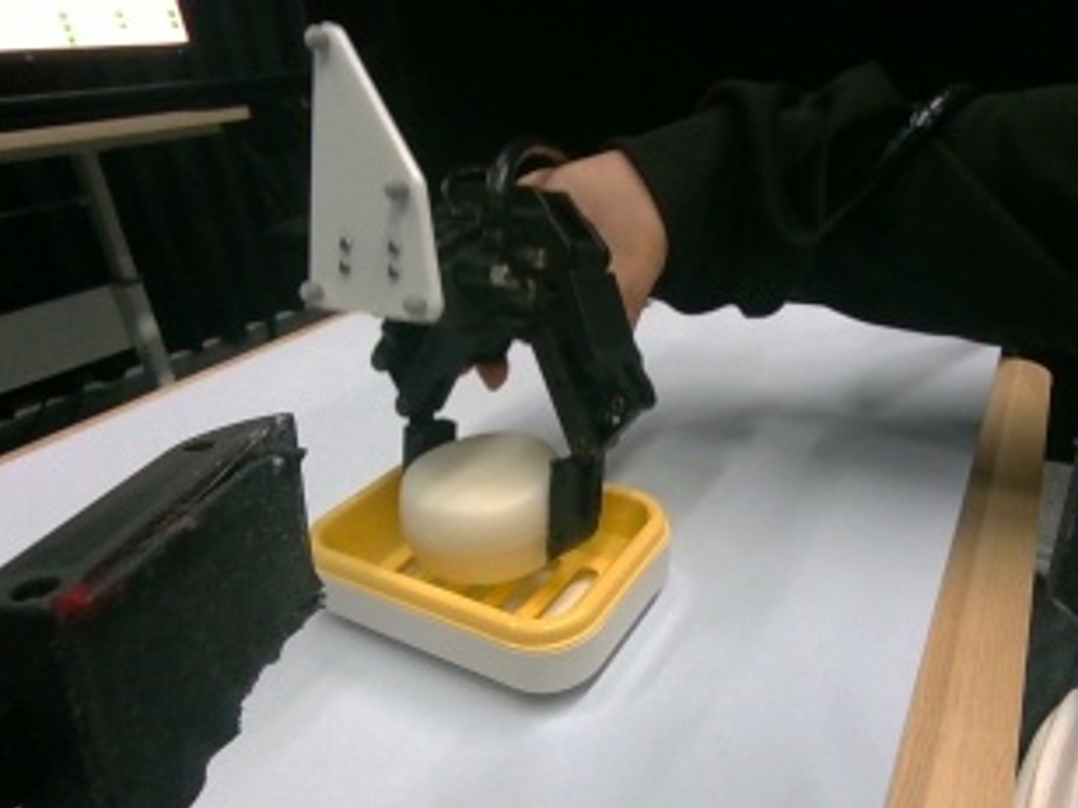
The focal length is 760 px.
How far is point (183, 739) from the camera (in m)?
0.068
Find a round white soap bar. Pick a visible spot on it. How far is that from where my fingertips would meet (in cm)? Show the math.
Where the fingertips would meet: at (678, 463), depth ≈ 11.2 cm
Round white soap bar: at (470, 494), depth ≈ 27.8 cm
Forward = object depth - fingertip depth = 27.8 - 11.2 = 16.6 cm
Right of the fingertips ≈ -6.0 cm
Down from the fingertips ≈ 2.1 cm
Distance = √(forward² + right² + down²) = √(16.6² + (-6.0)² + 2.1²) = 17.8 cm
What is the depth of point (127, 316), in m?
1.426
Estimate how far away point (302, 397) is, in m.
0.517
